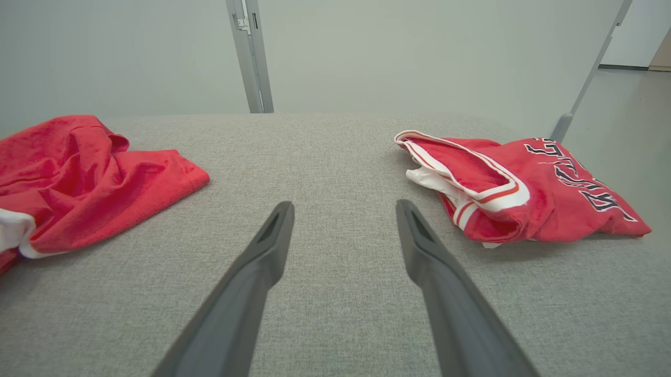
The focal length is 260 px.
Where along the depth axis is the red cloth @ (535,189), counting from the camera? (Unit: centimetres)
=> roughly 20.1 cm
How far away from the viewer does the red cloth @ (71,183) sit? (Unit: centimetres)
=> roughly 22.6 cm
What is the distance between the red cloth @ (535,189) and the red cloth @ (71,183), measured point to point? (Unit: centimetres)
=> roughly 40.1 cm
